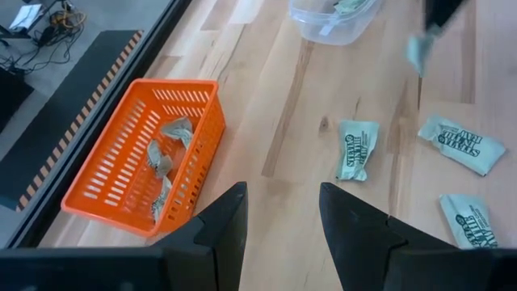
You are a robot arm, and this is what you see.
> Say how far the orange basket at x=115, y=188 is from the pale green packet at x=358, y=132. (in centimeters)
~25.4 centimeters
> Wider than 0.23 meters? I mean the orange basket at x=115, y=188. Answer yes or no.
no
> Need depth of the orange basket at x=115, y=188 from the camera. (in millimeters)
~276 millimeters
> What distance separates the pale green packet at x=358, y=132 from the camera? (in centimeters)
~24.6 centimeters
